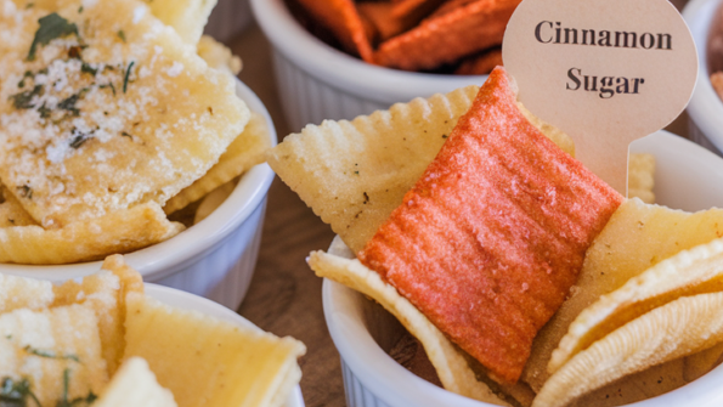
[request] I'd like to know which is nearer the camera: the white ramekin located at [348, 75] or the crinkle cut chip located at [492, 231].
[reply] crinkle cut chip
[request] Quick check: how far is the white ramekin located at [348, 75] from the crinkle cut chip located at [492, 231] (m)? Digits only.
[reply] 0.064
